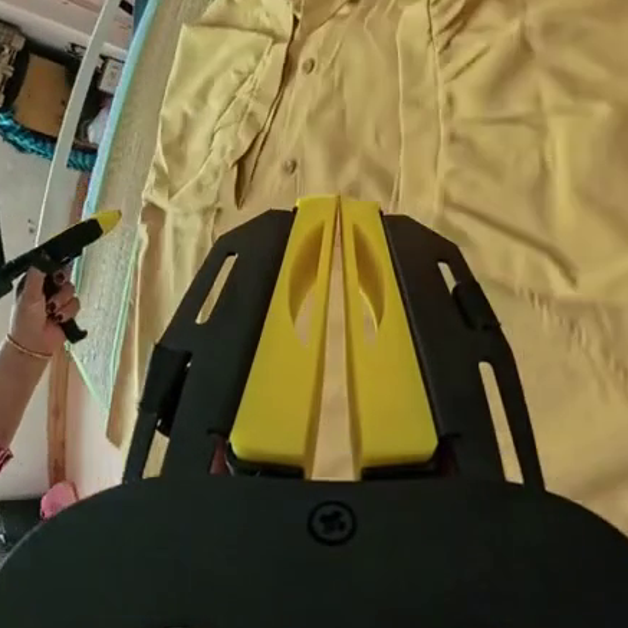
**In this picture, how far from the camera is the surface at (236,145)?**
39.8 cm

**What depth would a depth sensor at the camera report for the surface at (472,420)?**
6.8 cm

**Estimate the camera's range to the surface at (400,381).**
7.4 cm

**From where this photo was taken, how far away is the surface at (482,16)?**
20.0 cm

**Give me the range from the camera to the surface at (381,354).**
7.8 cm

